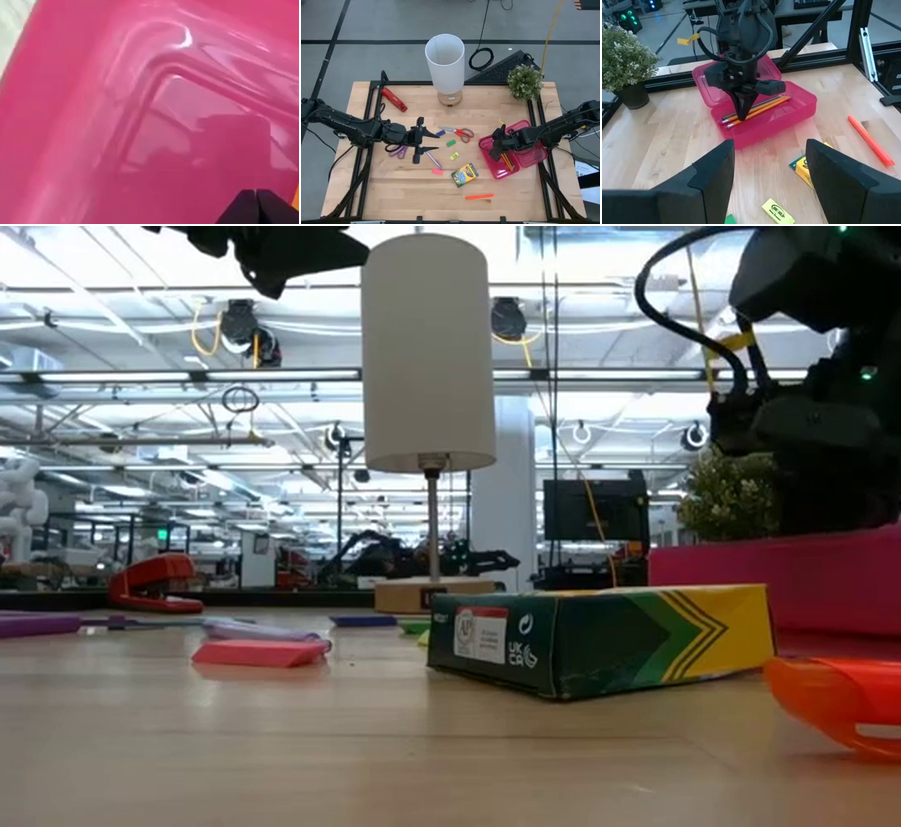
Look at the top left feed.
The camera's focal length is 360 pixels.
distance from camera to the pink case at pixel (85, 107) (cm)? 14.9cm.
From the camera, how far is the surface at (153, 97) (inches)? 5.5in.
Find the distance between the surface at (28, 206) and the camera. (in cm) 15.3cm.
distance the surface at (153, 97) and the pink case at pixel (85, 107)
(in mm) 29mm.
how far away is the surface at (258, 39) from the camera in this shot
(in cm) 12.8cm.
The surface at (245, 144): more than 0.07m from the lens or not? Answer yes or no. Yes.
